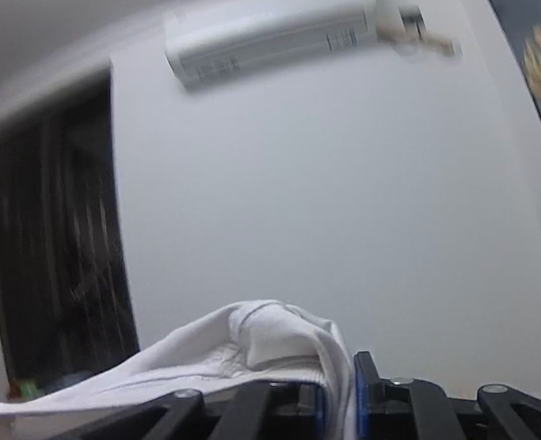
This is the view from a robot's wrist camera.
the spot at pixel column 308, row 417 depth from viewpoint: 0.09 metres
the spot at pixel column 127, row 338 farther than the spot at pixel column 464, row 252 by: 0.31 metres
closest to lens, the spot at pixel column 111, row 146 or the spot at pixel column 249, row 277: The spot at pixel column 249, row 277
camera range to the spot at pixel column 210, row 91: 1.75 metres
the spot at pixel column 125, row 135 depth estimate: 1.80 metres
